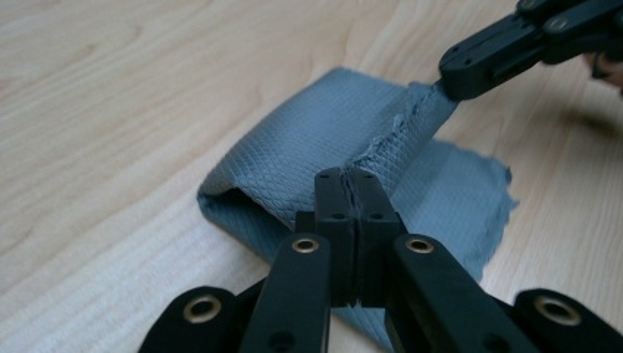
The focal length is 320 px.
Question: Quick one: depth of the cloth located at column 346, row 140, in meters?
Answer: roughly 0.131 m

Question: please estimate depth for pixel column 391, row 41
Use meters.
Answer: roughly 0.251 m

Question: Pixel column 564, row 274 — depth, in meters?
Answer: roughly 0.156 m

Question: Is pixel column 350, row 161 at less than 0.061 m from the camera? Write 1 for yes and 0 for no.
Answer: 0

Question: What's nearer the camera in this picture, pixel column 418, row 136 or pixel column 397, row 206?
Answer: pixel column 418, row 136

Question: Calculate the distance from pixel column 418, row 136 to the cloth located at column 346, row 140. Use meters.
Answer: roughly 0.030 m

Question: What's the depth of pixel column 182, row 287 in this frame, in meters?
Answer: roughly 0.129 m

